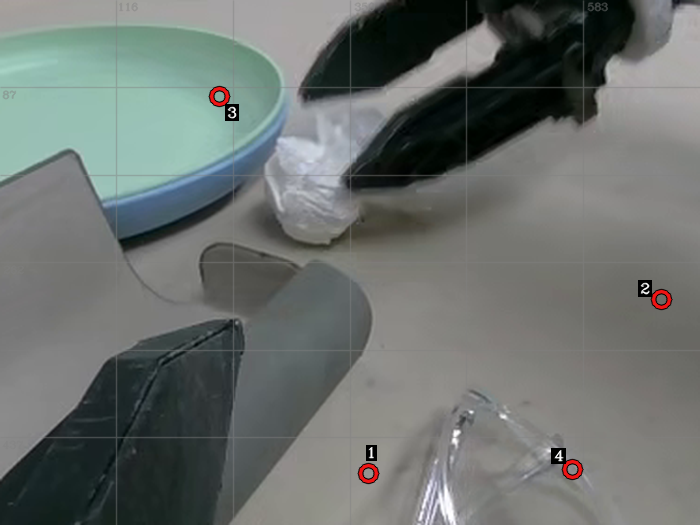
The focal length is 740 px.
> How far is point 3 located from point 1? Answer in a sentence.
The straight-line distance between point 3 and point 1 is 22.6 cm.
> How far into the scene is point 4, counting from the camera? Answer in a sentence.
Along the camera's viewing axis, point 4 is 17.4 cm out.
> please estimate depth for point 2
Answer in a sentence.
The picture puts point 2 at a depth of 22.8 cm.
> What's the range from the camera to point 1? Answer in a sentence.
Point 1 has a depth from the camera of 17.9 cm.
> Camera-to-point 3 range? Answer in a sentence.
The depth of point 3 is 35.3 cm.
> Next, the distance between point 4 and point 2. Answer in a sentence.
The Euclidean distance from point 4 to point 2 measures 8.1 cm.
